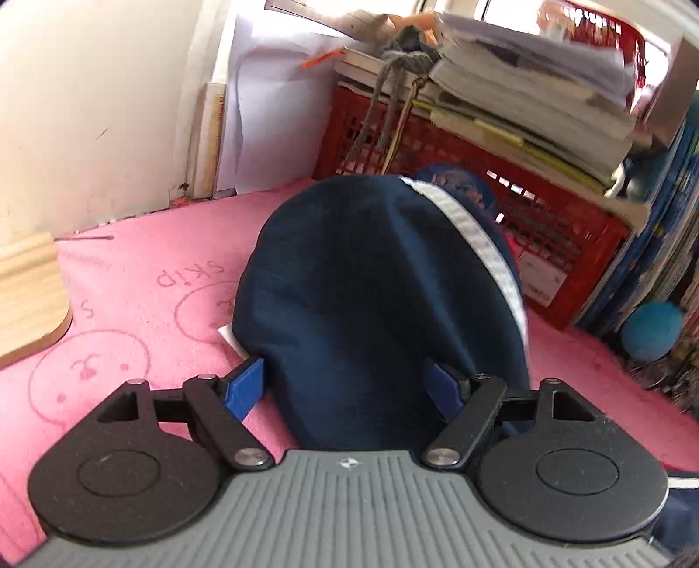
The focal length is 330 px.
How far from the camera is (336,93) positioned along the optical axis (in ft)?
1.164

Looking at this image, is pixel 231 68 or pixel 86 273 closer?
pixel 86 273

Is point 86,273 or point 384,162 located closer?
point 86,273

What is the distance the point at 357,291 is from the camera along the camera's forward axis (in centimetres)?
15.5

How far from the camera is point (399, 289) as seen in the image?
146 mm

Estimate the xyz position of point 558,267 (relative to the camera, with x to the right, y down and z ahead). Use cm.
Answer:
(21.7, -1.6, 28.7)

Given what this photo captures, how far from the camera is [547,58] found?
0.680 ft

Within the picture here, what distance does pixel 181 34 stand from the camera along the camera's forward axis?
0.185 m

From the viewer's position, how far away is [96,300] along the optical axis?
0.157 metres

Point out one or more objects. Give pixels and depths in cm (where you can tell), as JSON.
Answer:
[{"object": "red crate", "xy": [482, 170], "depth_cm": 30.5}, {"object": "wooden board", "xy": [30, 293]}]

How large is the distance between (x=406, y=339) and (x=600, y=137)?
0.238 metres

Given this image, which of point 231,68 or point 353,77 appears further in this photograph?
point 353,77

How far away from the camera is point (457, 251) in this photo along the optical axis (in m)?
0.139

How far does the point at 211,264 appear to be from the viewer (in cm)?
22.0

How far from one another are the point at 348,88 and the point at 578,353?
39.5 cm

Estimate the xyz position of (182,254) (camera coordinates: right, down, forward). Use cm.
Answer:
(-12.2, -2.1, 21.9)

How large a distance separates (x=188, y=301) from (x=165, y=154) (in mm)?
159

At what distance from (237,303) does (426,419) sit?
10.9 centimetres
